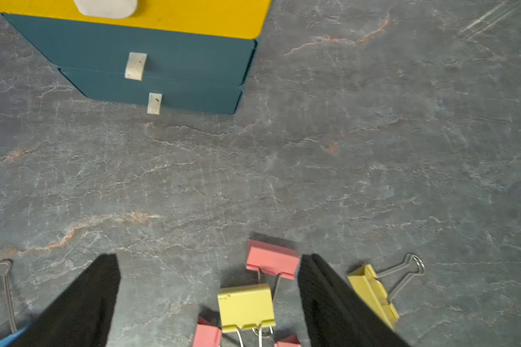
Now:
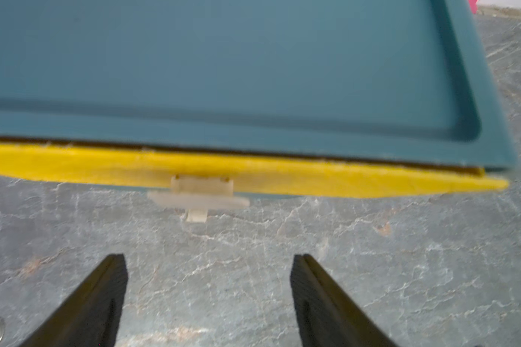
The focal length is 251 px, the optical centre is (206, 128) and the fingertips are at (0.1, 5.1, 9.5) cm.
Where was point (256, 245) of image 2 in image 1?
[210, 152]
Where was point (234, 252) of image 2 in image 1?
[189, 156]
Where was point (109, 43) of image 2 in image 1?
out of view
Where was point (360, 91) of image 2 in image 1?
out of view
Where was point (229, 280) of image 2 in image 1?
[182, 178]
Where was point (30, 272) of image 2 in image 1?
[13, 159]
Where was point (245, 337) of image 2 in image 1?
[192, 225]
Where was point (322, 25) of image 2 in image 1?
out of view
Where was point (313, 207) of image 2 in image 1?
[266, 125]
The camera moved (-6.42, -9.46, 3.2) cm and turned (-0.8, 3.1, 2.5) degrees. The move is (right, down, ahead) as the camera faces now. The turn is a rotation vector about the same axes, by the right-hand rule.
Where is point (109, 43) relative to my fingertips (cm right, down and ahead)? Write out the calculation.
Same point in image 1: out of view, so can't triangulate
Depth ≈ 7.6 cm
Right of the camera ≈ -2.9 cm
Down from the camera ≈ -2.4 cm
From the fingertips = (right, down, depth) − fingertips = (-2.9, -2.4, 7.6) − (0.1, 5.1, 9.5) = (-3.0, -7.5, -1.9) cm
Between the fingers? no
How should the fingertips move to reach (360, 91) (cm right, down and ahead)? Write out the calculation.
Same point in image 1: out of view, so can't triangulate
Depth ≈ 7.7 cm
Right of the camera = (x − centre x) × depth / focal length = (360 − 206) × 7.7 / 251 = 4.7 cm
Down from the camera = (y − centre y) × depth / focal length = (91 − 128) × 7.7 / 251 = -1.1 cm
From the fingertips = (right, down, depth) − fingertips = (4.7, -1.1, 7.7) − (0.1, 5.1, 9.5) = (4.6, -6.2, -1.8) cm
Between the fingers? no
